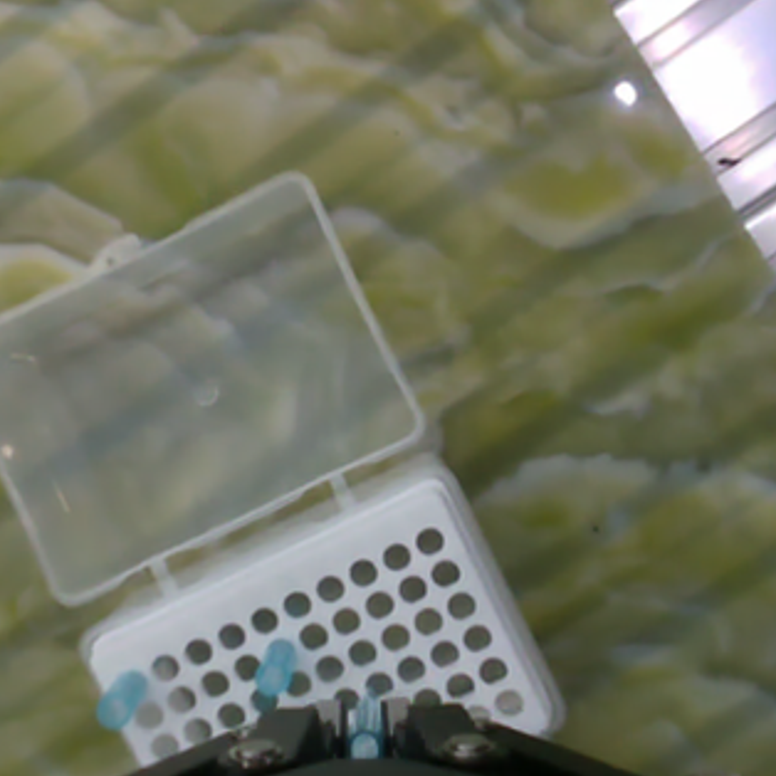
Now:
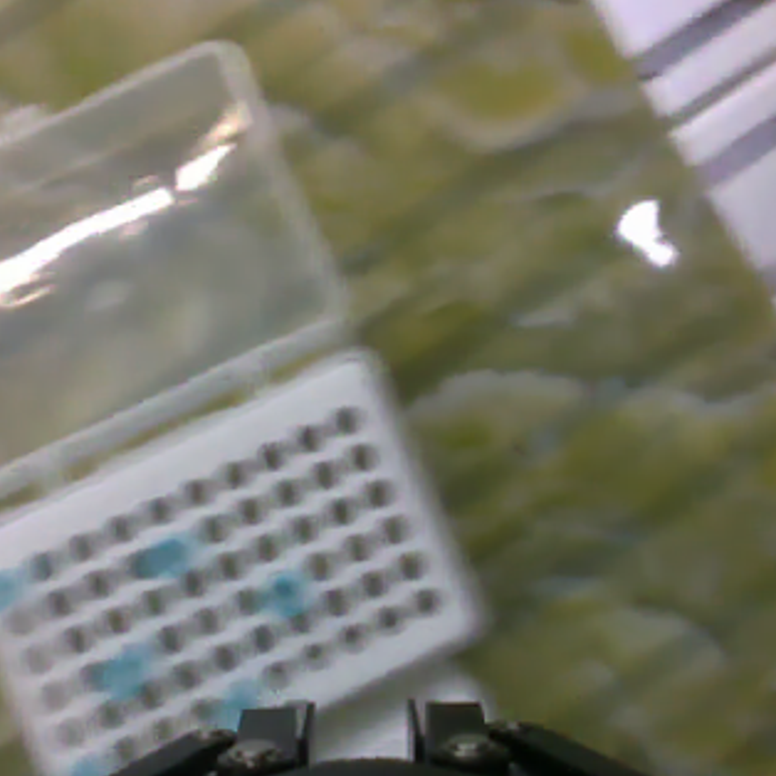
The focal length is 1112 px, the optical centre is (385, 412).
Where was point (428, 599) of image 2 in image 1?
[509, 700]
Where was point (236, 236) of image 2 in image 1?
[323, 332]
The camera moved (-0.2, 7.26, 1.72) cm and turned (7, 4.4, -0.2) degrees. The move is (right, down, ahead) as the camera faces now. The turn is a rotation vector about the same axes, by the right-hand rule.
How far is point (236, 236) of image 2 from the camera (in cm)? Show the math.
Match in image 1: (323, 332)
Lens distortion: small
With the camera's turn undone = (323, 332) rotated by (-7, -4.4, 0.2) degrees = (237, 468)
Disparity in y = 468 - 236 = 232 px
Pixels from centre = 468 - 412 = 56 px
Depth = (focal length · move down - pixels from centre · move ahead) / disparity = (1112 · 7.26 - 56 · 1.72) / 232 = (8073.12 - 96.32) / 232 = 7976.8 / 232 = 34.4 cm
